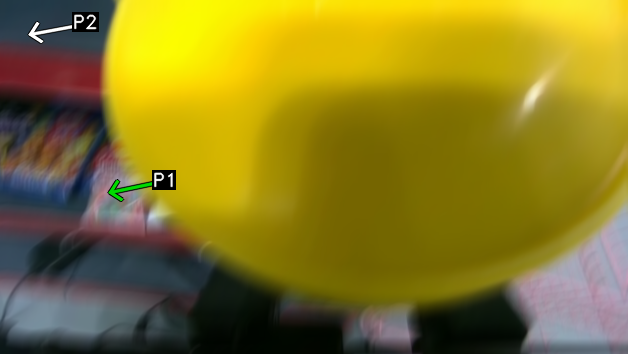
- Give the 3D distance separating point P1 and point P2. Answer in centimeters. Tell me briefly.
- Straight line: 41.3 cm.
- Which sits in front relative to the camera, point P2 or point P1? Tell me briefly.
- Point P2 is closer to the camera.
